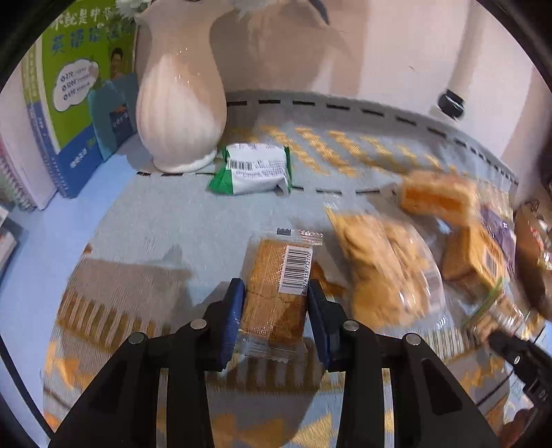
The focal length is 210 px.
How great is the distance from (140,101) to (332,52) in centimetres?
22.7

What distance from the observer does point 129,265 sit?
4.95 inches

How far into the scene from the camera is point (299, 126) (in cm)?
22.7

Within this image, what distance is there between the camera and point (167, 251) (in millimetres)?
139

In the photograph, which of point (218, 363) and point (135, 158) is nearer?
point (218, 363)

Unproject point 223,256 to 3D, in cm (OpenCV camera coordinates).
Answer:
(-3.4, 1.8, 14.3)

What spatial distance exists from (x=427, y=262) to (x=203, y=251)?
0.510 ft

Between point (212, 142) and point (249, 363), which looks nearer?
point (249, 363)

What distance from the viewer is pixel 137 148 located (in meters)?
0.229

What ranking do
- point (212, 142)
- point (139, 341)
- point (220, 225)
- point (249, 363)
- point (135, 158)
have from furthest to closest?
point (135, 158)
point (212, 142)
point (220, 225)
point (249, 363)
point (139, 341)

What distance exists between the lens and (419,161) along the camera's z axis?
7.65 inches

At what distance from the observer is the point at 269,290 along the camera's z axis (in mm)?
108

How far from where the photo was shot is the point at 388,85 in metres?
0.208

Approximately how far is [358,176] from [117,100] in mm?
331

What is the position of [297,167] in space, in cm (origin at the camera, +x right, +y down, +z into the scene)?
(2.6, -6.8, 22.2)

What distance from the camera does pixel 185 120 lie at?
0.149m

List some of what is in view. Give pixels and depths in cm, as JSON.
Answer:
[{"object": "barcode", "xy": [296, 270], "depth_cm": 11.3}]

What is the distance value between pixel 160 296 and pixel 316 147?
216 millimetres
